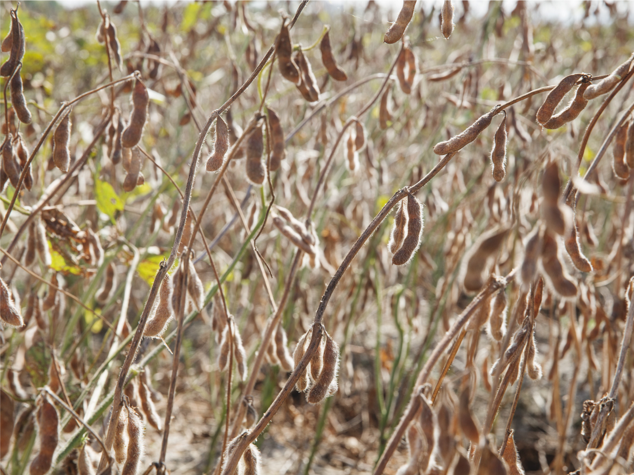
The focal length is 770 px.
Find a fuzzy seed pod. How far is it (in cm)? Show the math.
Pixel: (411, 232)
Endpoints: (402, 265), (418, 199)
Size in the image = sqrt((418 - 402)^2 + (265 - 199)^2) = 68 px
Actual size: about 4.2 cm
Depth = focal length * actual size / size in the image = 770 * 4.2 / 68 = 47.6 cm
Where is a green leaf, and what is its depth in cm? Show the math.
Pixel: (107, 199)
Endpoints: (96, 178), (114, 221)
Size in the image = sqrt((114 - 96)^2 + (221 - 178)^2) = 47 px
Actual size: about 4.1 cm
Depth = focal length * actual size / size in the image = 770 * 4.1 / 47 = 67.2 cm
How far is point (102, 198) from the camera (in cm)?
67.7
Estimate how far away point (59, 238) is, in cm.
67.4
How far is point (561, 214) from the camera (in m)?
0.378
